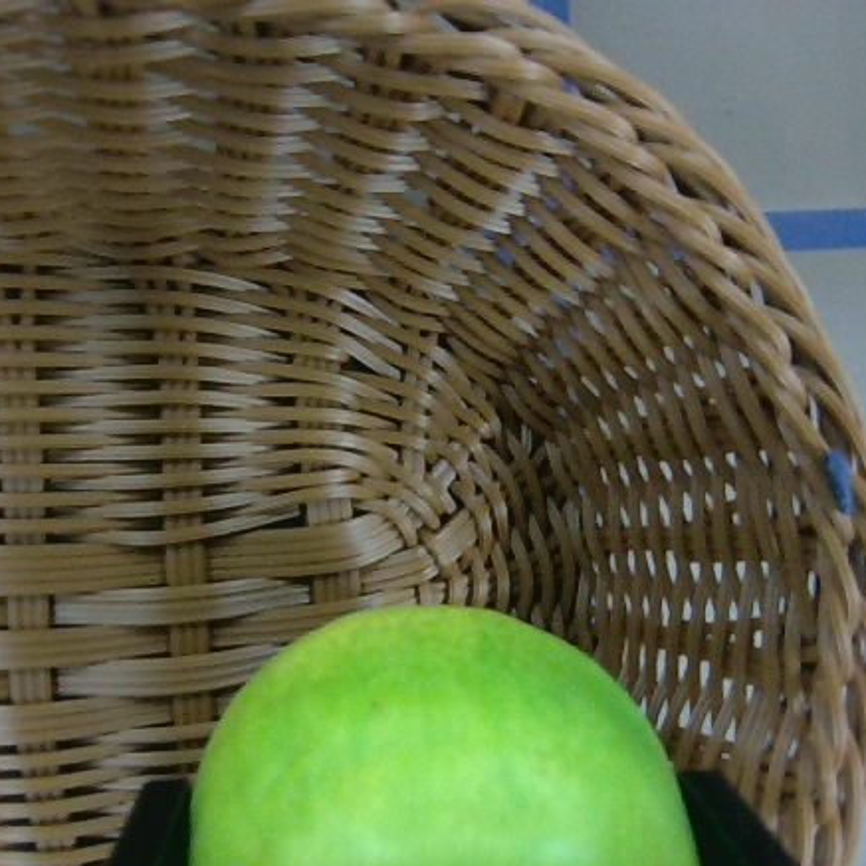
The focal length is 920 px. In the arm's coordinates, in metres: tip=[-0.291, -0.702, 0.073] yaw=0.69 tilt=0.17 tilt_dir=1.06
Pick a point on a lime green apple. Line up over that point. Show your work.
Lime green apple: at (429, 781)
Spot straight below the gripper: (428, 807)
Gap right in the picture ≈ -0.008 m
Gap up in the picture ≈ 0.018 m
Picture right, in the arm's axes = (cos(yaw), sin(yaw)) = (cos(0.69), sin(0.69)) = (0.771, 0.637)
Picture up, in the arm's axes = (-sin(yaw), cos(yaw)) = (-0.637, 0.771)
Move = gap right × picture right + gap up × picture up = -0.008 × (0.771, 0.637) + 0.018 × (-0.637, 0.771) = (-0.018, 0.009) m
Target = tip + move = (-0.291, -0.702) + (-0.018, 0.009) = (-0.309, -0.693) m
Distance to move = √((-0.018)² + 0.009²) = 0.02012 m
Already lined up (within 0.02 m)? 0.02012 ≥ 0.02, so no
